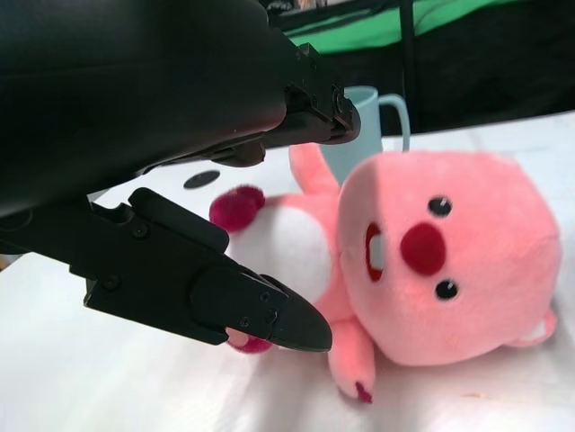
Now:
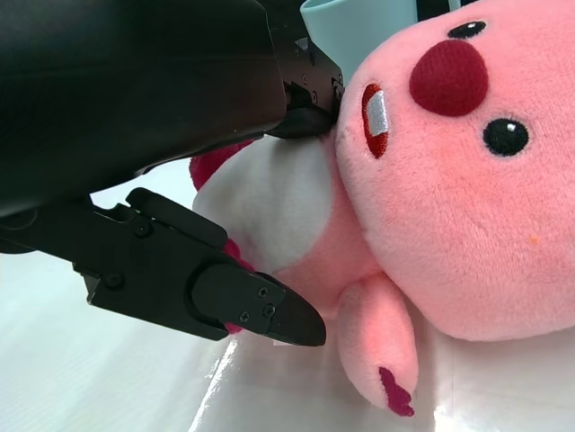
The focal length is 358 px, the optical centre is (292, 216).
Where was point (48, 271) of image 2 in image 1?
[72, 304]
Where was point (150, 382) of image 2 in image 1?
[189, 384]
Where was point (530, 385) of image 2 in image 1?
[453, 370]
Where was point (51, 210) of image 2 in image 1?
on the gripper
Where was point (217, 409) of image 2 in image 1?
[247, 398]
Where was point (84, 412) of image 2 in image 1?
[134, 408]
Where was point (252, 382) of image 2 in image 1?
[272, 379]
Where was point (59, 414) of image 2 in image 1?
[111, 411]
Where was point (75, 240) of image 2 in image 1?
on the gripper
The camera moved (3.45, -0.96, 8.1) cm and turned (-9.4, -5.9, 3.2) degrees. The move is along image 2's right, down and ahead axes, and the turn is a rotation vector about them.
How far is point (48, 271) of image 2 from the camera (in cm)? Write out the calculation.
Match in image 1: (72, 304)
Lens distortion: small
Corrected for the turn = (72, 304) rotated by (9.4, 5.9, -3.2) degrees = (128, 251)
Disparity in x = 128 - 48 = 80 px
Pixels from centre = 128 - 292 = -164 px
Depth = (focal length · move right - pixels from centre · move ahead) / disparity = (358 · 3.45 - (-164) · 8.1) / 80 = (1235.1 - (-1328.4)) / 80 = 2563.5 / 80 = 32.0 cm
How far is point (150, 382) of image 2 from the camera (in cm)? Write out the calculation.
Match in image 1: (189, 384)
Lens distortion: small
Corrected for the turn = (189, 384) rotated by (9.4, 5.9, -3.2) degrees = (240, 318)
Disparity in x = 240 - 150 = 90 px
Pixels from centre = 240 - 292 = -52 px
Depth = (focal length · move right - pixels from centre · move ahead) / disparity = (358 · 3.45 - (-52) · 8.1) / 90 = (1235.1 - (-421.2)) / 90 = 1656.3 / 90 = 18.4 cm
